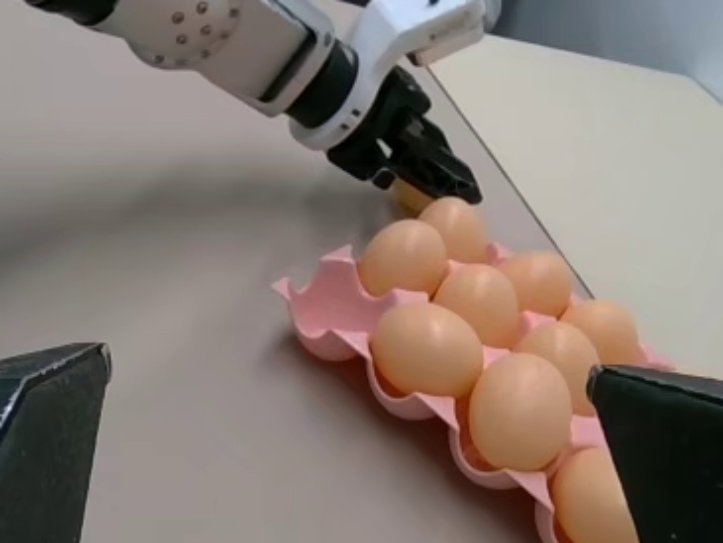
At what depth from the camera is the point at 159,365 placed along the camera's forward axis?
12.45 inches

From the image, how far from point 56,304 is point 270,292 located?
10.2 cm

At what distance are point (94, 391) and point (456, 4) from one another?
0.365m

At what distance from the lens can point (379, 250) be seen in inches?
14.75

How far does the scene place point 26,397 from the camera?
72 mm

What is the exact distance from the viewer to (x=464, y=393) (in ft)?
1.031

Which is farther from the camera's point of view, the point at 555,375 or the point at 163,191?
the point at 163,191

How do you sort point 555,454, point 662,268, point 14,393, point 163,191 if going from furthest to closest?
point 662,268 → point 163,191 → point 555,454 → point 14,393

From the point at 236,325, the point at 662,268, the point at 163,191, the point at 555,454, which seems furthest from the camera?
the point at 662,268

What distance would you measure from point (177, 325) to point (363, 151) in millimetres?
155

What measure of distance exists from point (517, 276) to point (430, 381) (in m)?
0.100

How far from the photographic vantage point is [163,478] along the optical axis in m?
0.274

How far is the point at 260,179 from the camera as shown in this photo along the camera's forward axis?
45.6cm

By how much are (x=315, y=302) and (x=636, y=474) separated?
27.4 centimetres

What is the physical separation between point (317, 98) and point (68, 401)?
338mm

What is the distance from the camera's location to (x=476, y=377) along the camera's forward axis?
317mm

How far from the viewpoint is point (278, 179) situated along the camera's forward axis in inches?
18.23

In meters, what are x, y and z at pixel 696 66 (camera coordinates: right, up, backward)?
(0.365, 0.223, -0.899)

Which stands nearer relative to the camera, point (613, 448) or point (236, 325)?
point (613, 448)

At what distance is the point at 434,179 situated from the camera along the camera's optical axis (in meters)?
0.458

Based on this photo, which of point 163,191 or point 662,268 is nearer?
point 163,191

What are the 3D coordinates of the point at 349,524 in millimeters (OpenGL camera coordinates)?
(-4, -94, -288)

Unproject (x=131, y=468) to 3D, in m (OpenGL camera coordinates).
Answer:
(-0.082, -0.071, -0.272)
